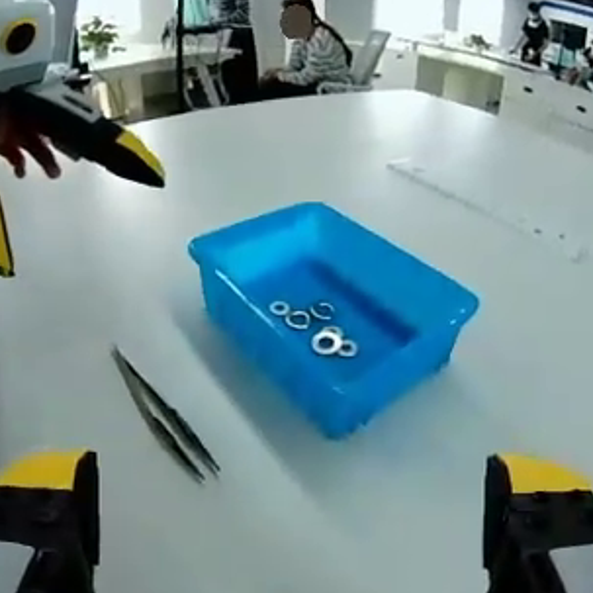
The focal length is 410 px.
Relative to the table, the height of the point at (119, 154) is 11cm.
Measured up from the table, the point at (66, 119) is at 14cm.
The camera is 20cm above the table.
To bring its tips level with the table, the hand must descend 8cm.
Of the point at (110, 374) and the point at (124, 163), the point at (110, 374) is lower.
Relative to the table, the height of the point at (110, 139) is 12cm.
